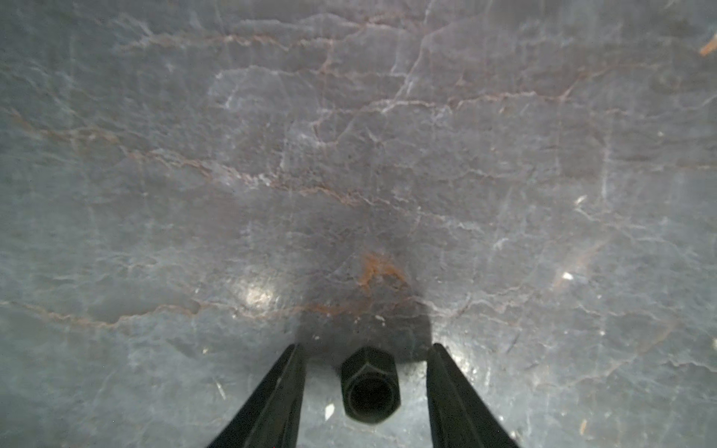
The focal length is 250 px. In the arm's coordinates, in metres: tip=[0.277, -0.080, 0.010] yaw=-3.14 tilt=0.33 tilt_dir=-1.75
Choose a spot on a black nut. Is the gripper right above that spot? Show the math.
Black nut: pixel (370, 387)
Where the gripper would land: (361, 361)
Offset right in the image ≈ 0.003 m
Offset up in the image ≈ -0.008 m
Image right, in the arm's axes = (cos(yaw), sin(yaw)) = (cos(-3.14), sin(-3.14)) = (-1.000, -0.002)
Image up, in the arm's axes = (-sin(yaw), cos(yaw)) = (0.002, -1.000)
Move = offset right × image right + offset up × image up = 0.003 × (-1.000, -0.002) + (-0.008) × (0.002, -1.000) = (-0.003, 0.008) m
Target = tip + move = (0.277, -0.080) + (-0.003, 0.008) = (0.274, -0.072) m
Length of the move = √((-0.003)² + 0.008²) = 0.009 m
Lined up (within 0.02 m)? 0.009 < 0.02, so yes
